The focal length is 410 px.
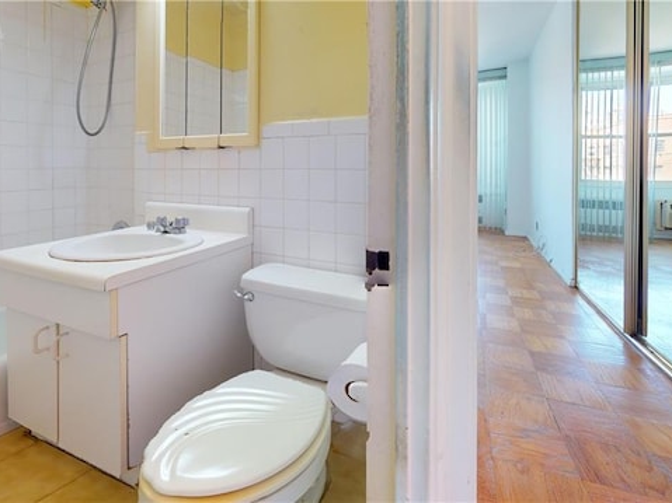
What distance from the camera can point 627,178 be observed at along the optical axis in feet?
7.02

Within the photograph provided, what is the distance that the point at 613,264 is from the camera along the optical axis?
2495 mm

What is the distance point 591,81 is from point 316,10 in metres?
2.23

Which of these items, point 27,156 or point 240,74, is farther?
point 27,156

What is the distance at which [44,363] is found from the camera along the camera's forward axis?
130cm

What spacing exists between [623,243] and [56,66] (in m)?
3.10

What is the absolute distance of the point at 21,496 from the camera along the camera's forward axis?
3.94 feet

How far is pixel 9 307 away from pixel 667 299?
3028 mm

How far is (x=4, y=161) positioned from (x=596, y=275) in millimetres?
3467

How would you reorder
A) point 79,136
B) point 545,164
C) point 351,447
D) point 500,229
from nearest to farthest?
point 351,447, point 79,136, point 545,164, point 500,229

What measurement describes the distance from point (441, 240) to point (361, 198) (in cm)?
101

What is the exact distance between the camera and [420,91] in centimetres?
41

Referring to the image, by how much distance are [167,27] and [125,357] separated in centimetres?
142

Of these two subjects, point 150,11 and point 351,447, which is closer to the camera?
point 351,447

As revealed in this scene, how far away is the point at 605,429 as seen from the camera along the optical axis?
1.38 m

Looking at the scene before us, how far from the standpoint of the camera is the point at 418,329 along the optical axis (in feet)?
1.39

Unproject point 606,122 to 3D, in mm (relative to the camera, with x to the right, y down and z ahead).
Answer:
(1690, -806, 2603)

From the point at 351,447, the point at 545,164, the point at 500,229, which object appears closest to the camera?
the point at 351,447

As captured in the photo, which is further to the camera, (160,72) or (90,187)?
(90,187)

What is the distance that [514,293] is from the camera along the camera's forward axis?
2.98m

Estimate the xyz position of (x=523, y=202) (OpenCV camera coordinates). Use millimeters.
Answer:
(2555, -667, 5659)

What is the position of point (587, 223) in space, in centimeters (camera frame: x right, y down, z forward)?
(174, -19, 289)

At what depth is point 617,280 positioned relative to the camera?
238cm
